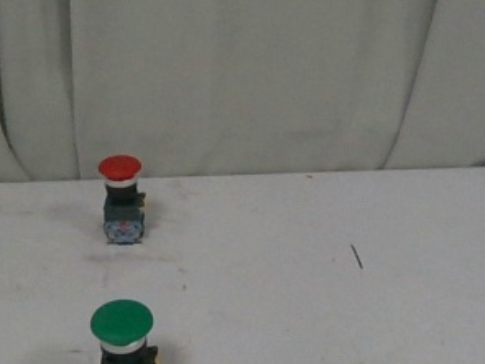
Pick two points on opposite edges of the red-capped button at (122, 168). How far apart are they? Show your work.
Real size ~ 3.6 cm
Edge pixels: (99, 168), (140, 168)
Size in pixels = 140 - 99 = 41 px
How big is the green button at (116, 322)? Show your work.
Real size ~ 3.7 cm
Edge pixels: (91, 322), (152, 322)
Size in pixels = 152 - 91 = 61 px
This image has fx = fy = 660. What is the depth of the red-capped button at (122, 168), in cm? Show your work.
Depth = focal length * real size / size in pixels = 660 * 3.6 / 41 = 58.0 cm
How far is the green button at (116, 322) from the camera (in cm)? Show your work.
Depth = focal length * real size / size in pixels = 660 * 3.7 / 61 = 40.0 cm
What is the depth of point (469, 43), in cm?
63.1
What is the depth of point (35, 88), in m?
0.638
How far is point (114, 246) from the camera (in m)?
0.606
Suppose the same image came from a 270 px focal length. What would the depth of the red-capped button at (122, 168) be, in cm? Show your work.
Depth = focal length * real size / size in pixels = 270 * 3.6 / 41 = 23.7 cm
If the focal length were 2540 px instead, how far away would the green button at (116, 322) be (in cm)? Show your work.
Depth = focal length * real size / size in pixels = 2540 * 3.7 / 61 = 154.1 cm
